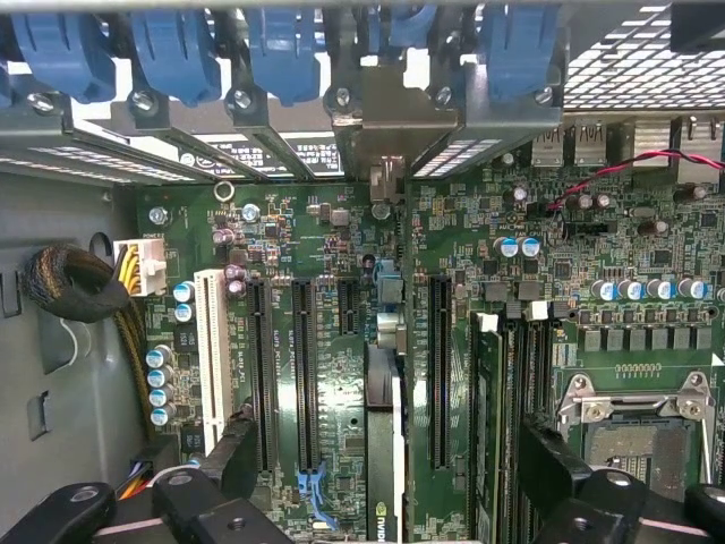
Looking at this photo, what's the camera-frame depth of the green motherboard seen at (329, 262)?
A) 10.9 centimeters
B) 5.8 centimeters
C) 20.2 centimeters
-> C)
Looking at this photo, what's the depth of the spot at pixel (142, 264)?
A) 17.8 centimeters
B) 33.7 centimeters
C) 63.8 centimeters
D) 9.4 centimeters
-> A)
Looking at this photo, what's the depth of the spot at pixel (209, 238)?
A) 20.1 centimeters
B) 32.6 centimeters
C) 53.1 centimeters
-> A)
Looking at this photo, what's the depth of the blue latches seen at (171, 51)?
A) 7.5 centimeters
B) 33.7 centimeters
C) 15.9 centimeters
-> A)
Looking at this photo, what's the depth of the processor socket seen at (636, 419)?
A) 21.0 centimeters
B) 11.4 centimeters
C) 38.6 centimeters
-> A)
